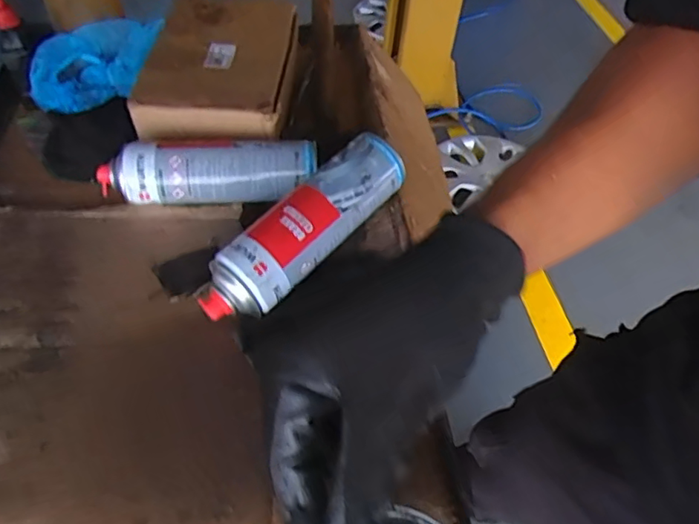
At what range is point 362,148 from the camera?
52.8cm

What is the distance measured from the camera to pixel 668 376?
1.320ft

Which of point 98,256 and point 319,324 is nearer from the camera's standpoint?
point 319,324

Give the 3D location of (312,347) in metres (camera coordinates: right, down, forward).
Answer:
(-0.016, 0.038, 0.245)

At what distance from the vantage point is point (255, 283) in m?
0.458

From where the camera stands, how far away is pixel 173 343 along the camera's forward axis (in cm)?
48.6

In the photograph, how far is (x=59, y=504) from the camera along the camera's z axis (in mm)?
395

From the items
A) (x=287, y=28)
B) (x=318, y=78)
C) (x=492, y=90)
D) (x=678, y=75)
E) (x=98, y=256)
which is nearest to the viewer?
(x=678, y=75)

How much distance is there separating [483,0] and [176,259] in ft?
8.035

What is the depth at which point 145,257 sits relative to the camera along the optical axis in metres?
0.540

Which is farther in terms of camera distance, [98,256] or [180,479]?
[98,256]

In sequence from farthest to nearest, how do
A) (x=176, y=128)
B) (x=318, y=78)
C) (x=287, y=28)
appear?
(x=318, y=78) → (x=287, y=28) → (x=176, y=128)

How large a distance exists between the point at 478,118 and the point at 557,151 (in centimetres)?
184.2

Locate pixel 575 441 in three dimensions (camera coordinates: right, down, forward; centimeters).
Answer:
(19.9, 15.8, 49.2)

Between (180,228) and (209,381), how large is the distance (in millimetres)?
184

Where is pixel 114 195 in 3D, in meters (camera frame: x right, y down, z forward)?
(-0.247, -0.070, 0.588)

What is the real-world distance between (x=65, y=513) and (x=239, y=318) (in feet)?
0.622

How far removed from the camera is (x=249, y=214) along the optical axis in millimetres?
607

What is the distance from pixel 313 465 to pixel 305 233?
0.258 m

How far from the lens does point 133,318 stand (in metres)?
0.500

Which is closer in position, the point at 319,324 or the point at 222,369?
the point at 319,324

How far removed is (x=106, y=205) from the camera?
585 mm

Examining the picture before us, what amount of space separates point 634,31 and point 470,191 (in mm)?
1456
